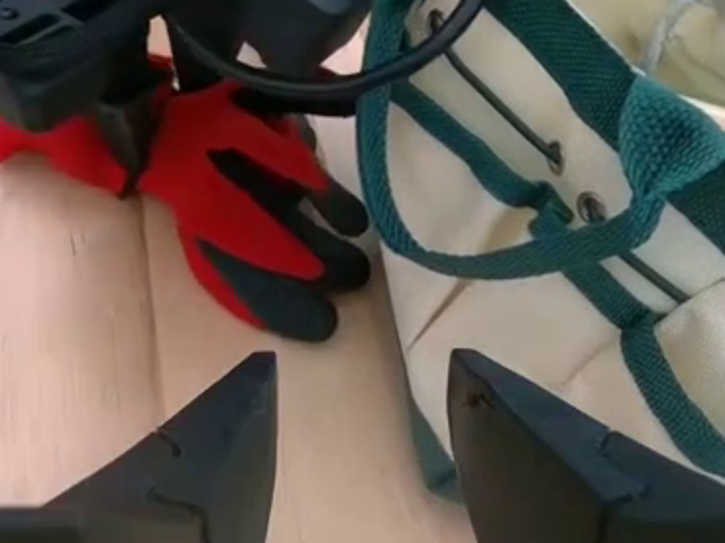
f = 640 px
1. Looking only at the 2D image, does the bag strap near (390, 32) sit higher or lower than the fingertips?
The bag strap near (390, 32) is higher in the 2D image.
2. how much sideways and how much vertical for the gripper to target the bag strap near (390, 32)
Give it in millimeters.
Lining the jaws up with the bag strap near (390, 32) requires a translation of 15 mm to the right and 54 mm up.
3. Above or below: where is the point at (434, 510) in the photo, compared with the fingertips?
In the photo, the point at (434, 510) is below the fingertips.
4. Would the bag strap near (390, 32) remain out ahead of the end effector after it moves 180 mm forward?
no
